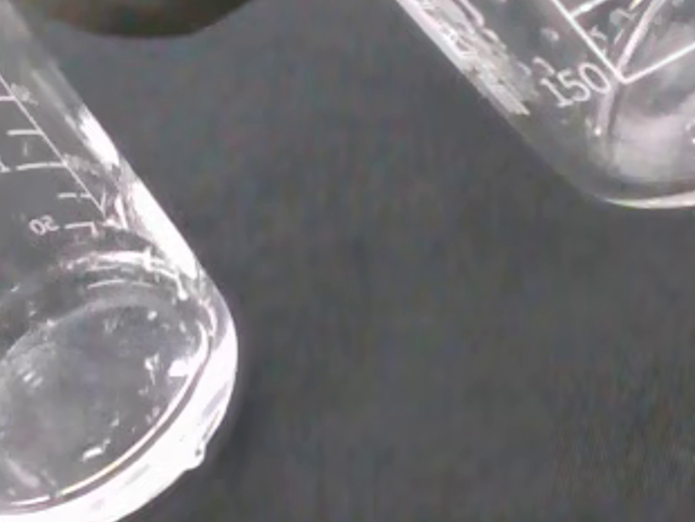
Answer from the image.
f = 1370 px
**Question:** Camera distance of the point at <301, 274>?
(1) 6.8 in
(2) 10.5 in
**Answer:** (2)

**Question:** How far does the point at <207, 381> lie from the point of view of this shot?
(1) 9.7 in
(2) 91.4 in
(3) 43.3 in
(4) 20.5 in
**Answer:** (1)

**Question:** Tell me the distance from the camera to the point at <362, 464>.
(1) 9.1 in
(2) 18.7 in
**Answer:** (1)

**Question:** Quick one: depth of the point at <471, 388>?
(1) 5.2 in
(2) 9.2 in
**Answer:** (2)

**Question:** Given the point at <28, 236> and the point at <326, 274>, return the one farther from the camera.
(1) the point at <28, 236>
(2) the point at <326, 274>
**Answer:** (2)

